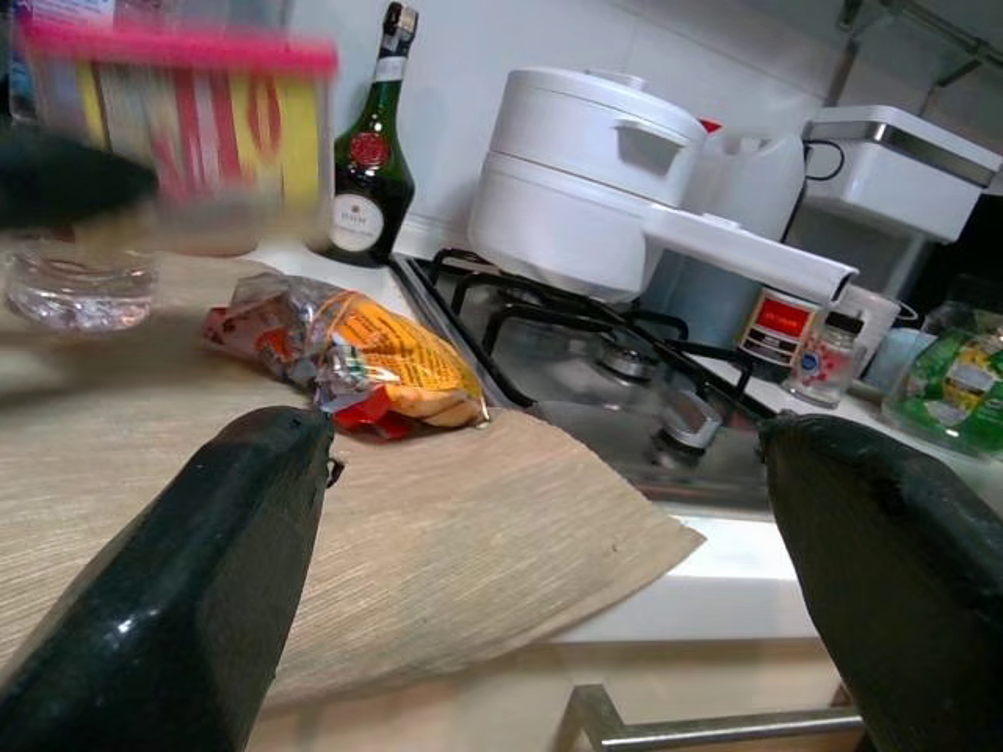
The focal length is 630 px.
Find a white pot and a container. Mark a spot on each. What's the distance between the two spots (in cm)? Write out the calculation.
White pot: at (590, 126), depth ~ 51.8 cm
Container: at (911, 176), depth ~ 78.0 cm
Difference in the image plane ~ 44.1 cm
Depth difference = 78.0 - 51.8 = 26.2 cm
Distance = sqrt(difference in the image plane**2 + depth difference**2) = sqrt(44.1**2 + 26.2**2) = 51.3 cm
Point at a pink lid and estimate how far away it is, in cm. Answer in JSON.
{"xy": [141, 46], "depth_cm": 18.9}
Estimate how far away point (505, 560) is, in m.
0.224
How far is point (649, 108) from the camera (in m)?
0.510
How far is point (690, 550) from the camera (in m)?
0.261
